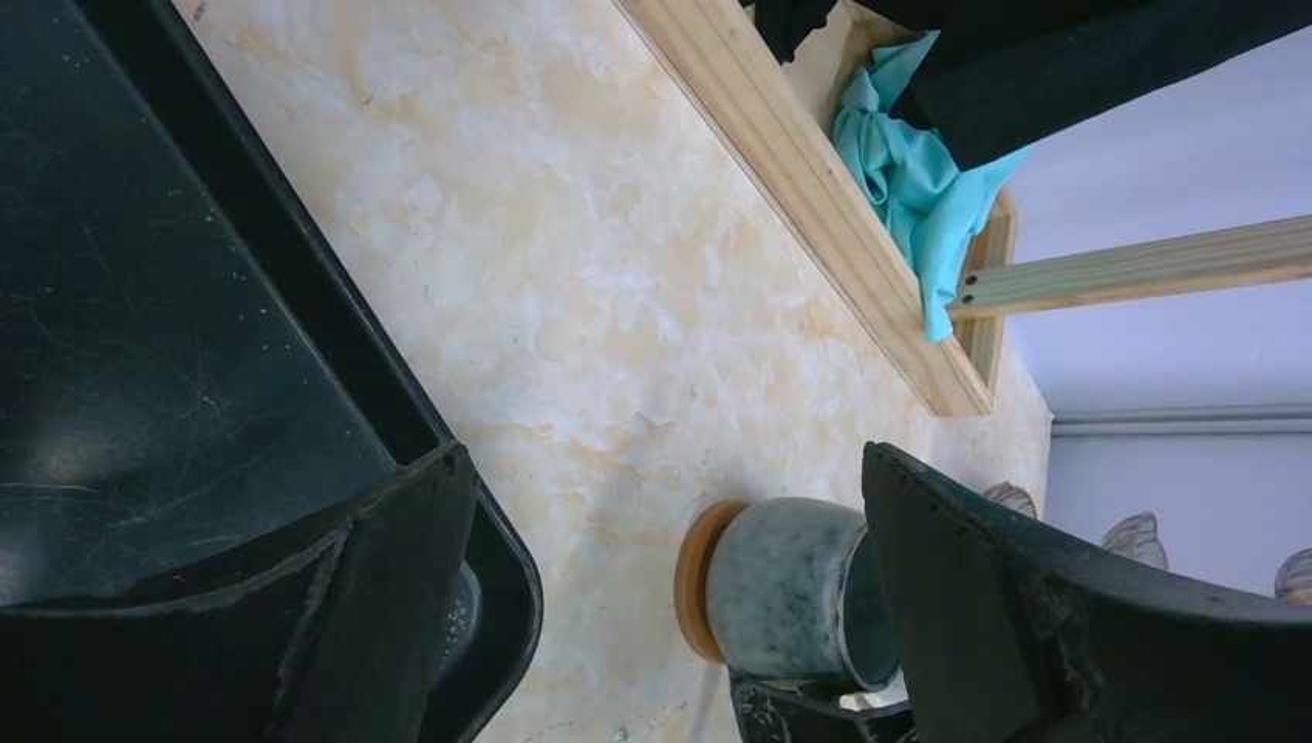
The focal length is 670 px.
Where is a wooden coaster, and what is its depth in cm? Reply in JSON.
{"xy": [707, 527], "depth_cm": 36.8}
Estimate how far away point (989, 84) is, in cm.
30.0
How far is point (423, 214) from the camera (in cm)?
26.7
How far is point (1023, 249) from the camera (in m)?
0.718
